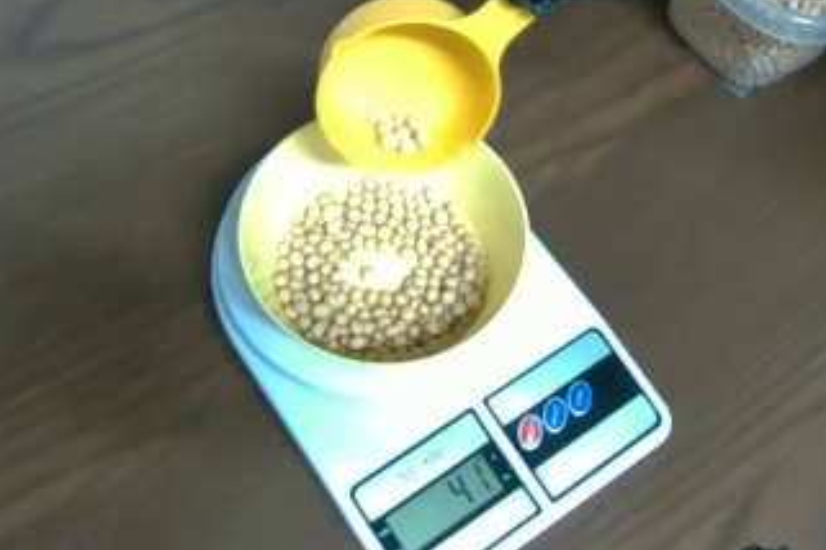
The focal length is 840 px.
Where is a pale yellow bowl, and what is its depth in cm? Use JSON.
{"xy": [302, 170], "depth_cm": 37.3}
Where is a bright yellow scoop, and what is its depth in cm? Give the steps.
Position in the image: (413, 55)
Edges: (320, 82), (500, 82)
Size in pixels = 500 - 320 = 180 px
Real size: about 6.2 cm
Distance from the camera = focal length * real size / size in pixels = 840 * 6.2 / 180 = 28.9 cm
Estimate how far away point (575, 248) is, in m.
0.441
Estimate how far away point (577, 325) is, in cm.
40.0
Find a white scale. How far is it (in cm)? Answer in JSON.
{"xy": [456, 463], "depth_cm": 37.4}
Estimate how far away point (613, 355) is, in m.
0.397
